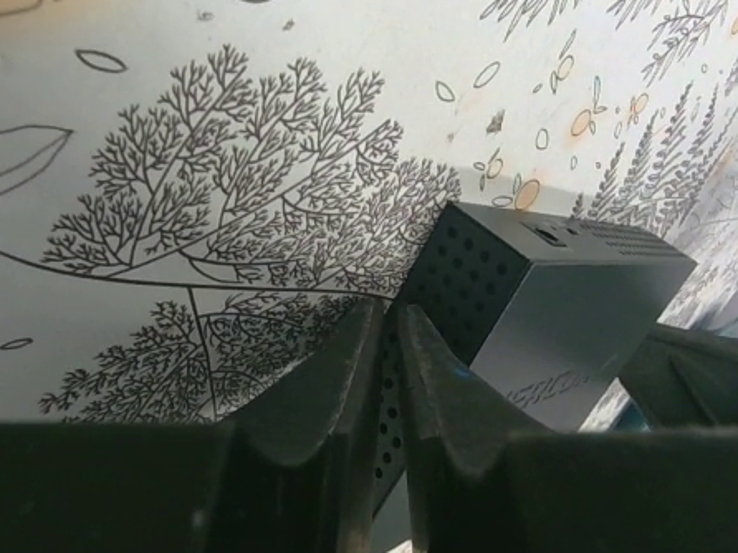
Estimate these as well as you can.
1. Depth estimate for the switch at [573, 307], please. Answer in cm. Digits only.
17.4
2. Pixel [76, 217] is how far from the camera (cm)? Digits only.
8.6
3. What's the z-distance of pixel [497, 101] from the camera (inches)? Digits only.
5.4
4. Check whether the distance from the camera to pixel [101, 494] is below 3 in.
yes
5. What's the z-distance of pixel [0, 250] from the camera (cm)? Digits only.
8.1
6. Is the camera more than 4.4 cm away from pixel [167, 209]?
yes
